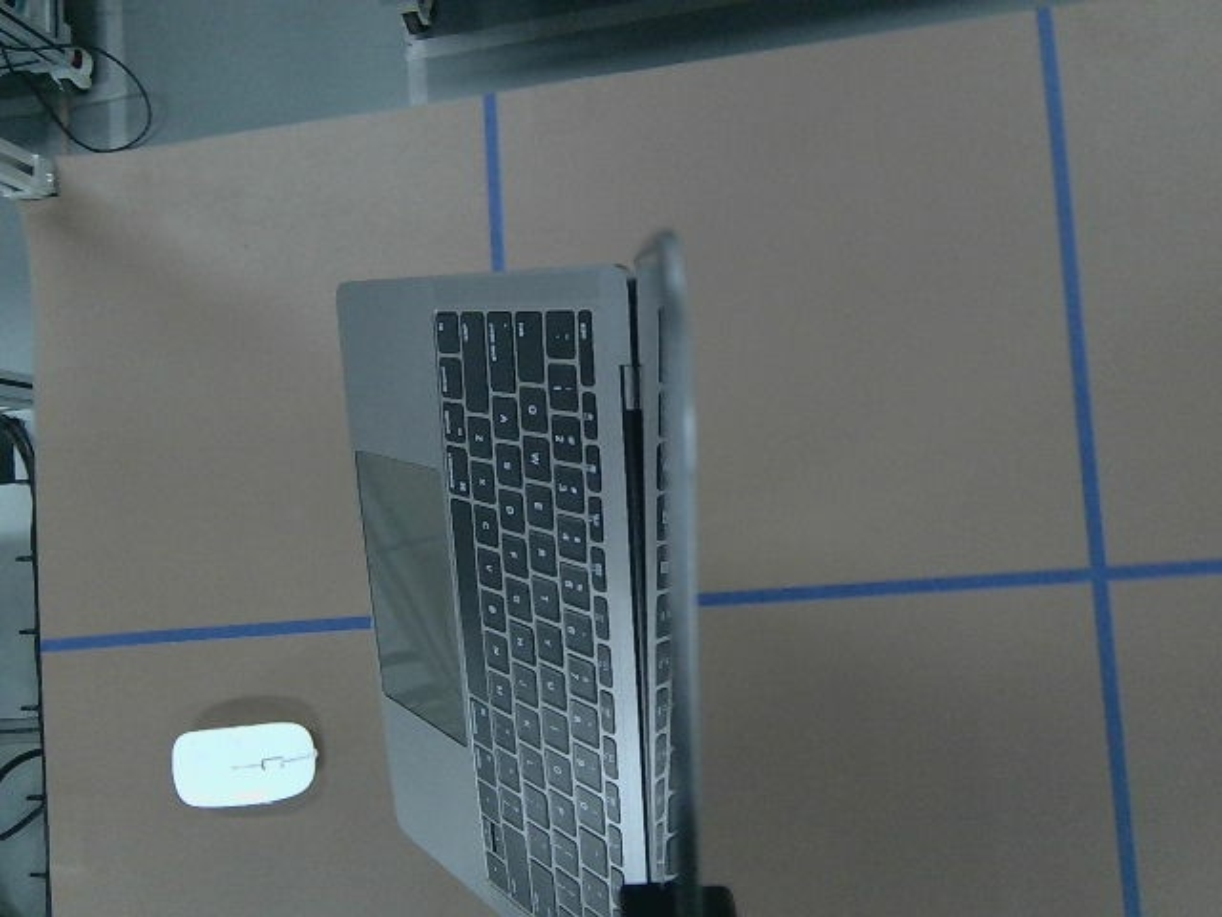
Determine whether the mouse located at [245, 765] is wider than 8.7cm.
no
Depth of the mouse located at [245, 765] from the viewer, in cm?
about 57.6cm
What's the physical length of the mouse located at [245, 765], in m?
about 0.098m
